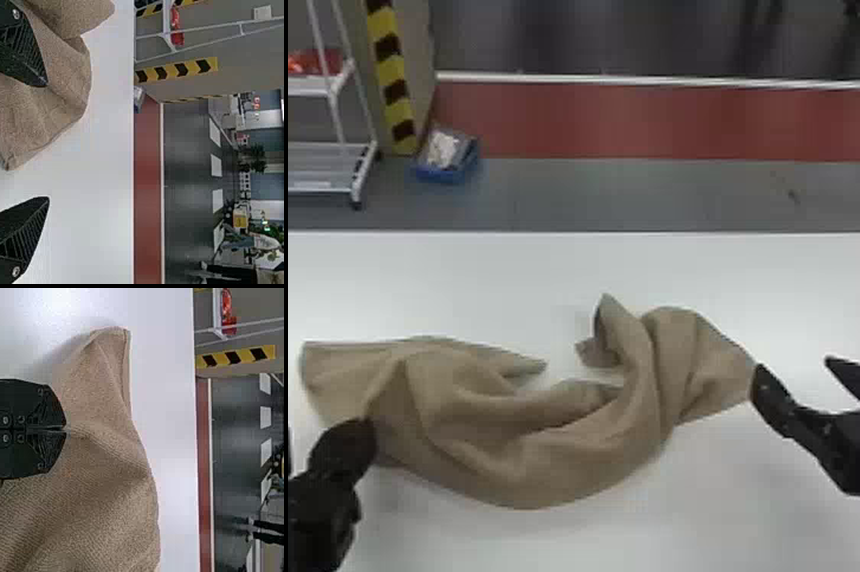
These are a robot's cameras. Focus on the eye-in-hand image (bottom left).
**Range to pixel [265, 359] in feet?**
About 6.1 ft

**How far is pixel [264, 369] located from pixel [258, 468] in feet?**
About 13.7 ft

**How much distance separates the camera from pixel [264, 369] in feet?**
About 7.6 ft

**Estimate, in the real 3D scene, the distance from pixel [265, 359] to pixel [263, 495]. Give it in feet.**
About 18.3 ft

**distance from pixel [250, 329] to pixel [237, 470] in feet?**
About 9.5 ft

**How far off is pixel [250, 329] from whoever took this picture in feet?**
About 6.0 ft

